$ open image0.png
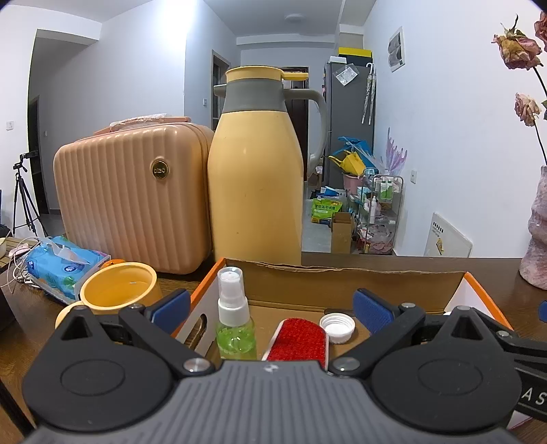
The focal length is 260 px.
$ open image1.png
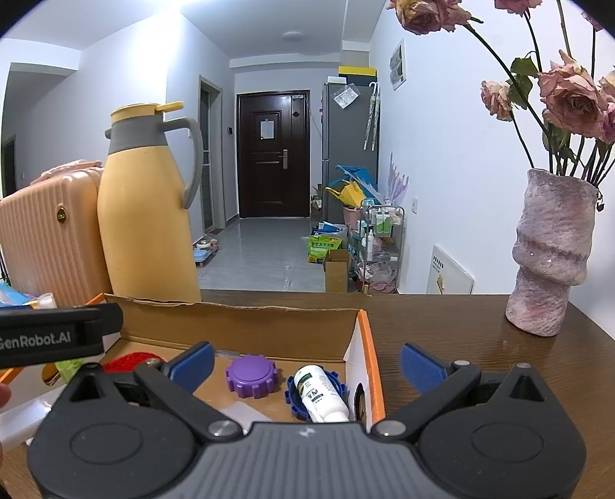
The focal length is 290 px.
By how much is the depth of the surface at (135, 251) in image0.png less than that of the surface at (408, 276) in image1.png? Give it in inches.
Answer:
53.6 in
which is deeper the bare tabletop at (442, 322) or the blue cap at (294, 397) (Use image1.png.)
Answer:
the bare tabletop
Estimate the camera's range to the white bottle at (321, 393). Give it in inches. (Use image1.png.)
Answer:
8.2 in
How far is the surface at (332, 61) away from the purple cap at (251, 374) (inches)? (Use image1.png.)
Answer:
179.6 in
